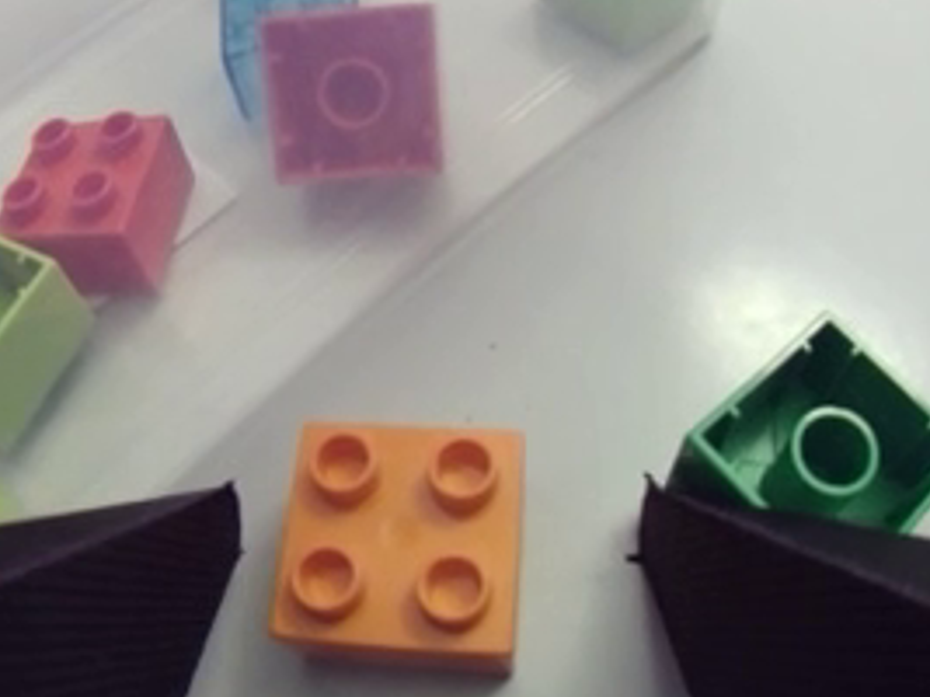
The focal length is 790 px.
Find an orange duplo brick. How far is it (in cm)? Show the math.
Pixel: (402, 541)
Edge pixels: (284, 533), (516, 554)
Apparent span = sqrt((516 - 284)^2 + (554 - 533)^2) = 233 px
True span ≈ 3.1 cm
Depth = focal length * true span / apparent span = 790 * 3.1 / 233 = 10.5 cm
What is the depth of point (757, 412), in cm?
10.7
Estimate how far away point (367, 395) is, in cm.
13.4
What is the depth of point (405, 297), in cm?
14.4
